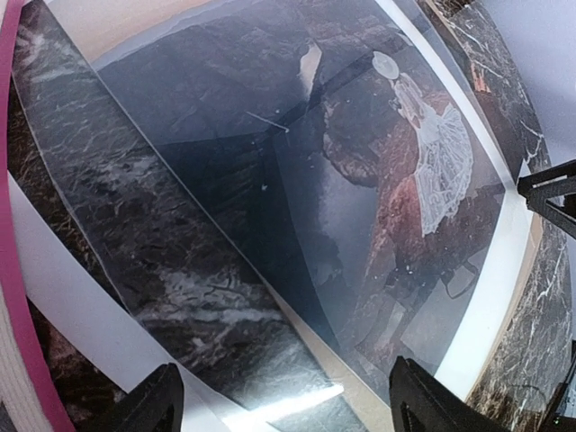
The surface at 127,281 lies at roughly 10 cm from the camera.
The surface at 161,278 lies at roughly 11 cm from the camera.
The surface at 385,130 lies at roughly 17 cm from the camera.
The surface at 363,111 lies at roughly 16 cm from the camera.
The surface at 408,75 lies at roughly 19 cm from the camera.
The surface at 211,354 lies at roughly 11 cm from the camera.
